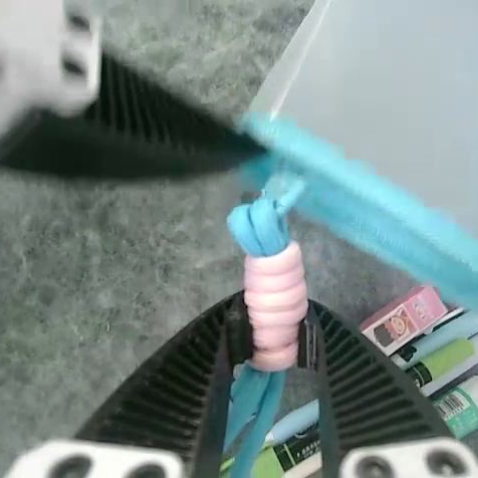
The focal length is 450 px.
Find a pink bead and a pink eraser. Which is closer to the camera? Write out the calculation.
Pink bead: pixel (275, 304), depth ≈ 12.3 cm
Pink eraser: pixel (404, 316), depth ≈ 20.1 cm
Comparison: 12.3 < 20.1
Closer: pink bead
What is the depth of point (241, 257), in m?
0.205
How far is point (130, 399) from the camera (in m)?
0.087
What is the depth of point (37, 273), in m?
0.186
